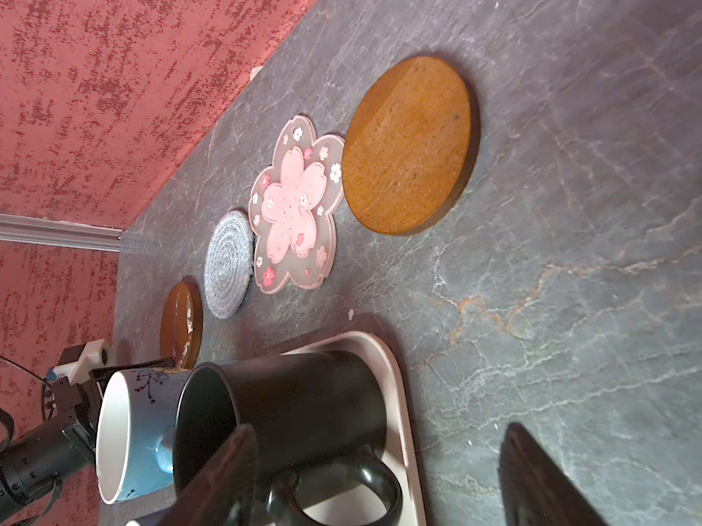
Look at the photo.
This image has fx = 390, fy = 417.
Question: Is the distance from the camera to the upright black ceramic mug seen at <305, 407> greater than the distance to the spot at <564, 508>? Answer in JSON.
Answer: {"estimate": true}

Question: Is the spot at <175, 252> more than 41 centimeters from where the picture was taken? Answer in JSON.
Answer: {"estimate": true}

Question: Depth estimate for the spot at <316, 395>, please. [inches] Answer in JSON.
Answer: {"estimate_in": 8.8}

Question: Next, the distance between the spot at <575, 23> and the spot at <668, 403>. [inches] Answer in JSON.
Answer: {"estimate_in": 6.5}

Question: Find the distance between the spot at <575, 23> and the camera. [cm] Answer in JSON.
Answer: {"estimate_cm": 17.8}

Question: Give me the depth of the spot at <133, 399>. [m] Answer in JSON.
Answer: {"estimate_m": 0.287}

